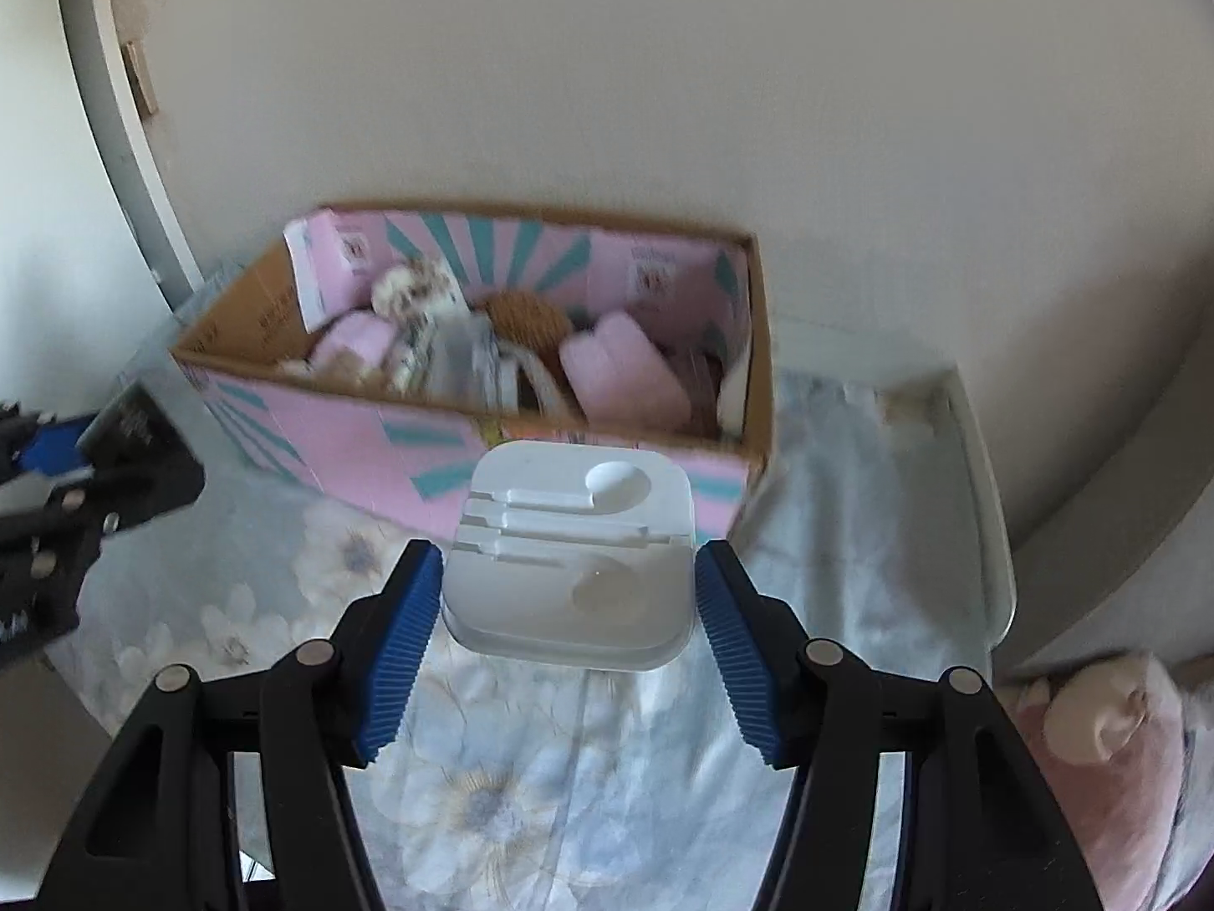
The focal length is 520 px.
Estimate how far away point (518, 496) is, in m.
0.125
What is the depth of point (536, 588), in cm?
11.1
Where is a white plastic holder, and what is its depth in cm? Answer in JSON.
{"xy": [568, 550], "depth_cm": 11.6}
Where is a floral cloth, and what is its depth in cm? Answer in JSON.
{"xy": [481, 793], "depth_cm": 17.6}
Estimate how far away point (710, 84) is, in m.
0.232
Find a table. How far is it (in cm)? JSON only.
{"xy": [983, 517], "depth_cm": 23.0}
